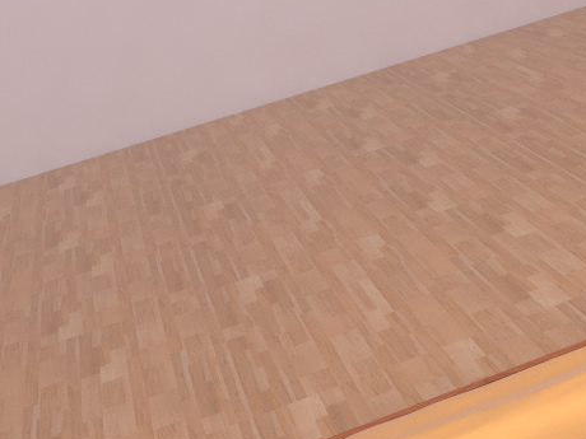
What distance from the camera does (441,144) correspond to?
3969 mm

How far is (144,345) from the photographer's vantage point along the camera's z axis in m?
3.05

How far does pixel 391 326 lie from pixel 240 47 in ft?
8.79

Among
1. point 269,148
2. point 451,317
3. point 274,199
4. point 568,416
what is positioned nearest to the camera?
point 568,416

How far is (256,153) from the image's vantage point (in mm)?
4510

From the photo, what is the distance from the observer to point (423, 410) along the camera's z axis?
1721 millimetres

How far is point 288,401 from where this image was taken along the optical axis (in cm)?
254

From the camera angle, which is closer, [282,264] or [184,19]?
[282,264]

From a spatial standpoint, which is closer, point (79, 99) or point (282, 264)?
point (282, 264)

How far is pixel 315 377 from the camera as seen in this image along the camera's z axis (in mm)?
2608

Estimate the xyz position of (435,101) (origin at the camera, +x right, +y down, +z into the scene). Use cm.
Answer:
(57, -48, 453)

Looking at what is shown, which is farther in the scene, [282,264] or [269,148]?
[269,148]

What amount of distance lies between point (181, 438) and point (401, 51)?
124 inches

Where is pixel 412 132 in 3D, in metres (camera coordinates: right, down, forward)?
(0.44, -0.32, 4.20)

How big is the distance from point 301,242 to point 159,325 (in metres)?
0.53

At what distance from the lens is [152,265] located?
3619 mm

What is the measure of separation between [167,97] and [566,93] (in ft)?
6.18

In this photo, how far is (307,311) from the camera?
2.96 metres

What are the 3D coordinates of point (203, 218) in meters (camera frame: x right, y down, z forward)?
(-0.30, -0.01, 3.92)

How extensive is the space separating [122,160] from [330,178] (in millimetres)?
1337

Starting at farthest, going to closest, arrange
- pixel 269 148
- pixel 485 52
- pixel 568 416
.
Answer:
1. pixel 485 52
2. pixel 269 148
3. pixel 568 416

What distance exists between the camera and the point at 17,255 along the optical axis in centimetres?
410

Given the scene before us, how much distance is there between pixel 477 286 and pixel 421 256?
1.01ft
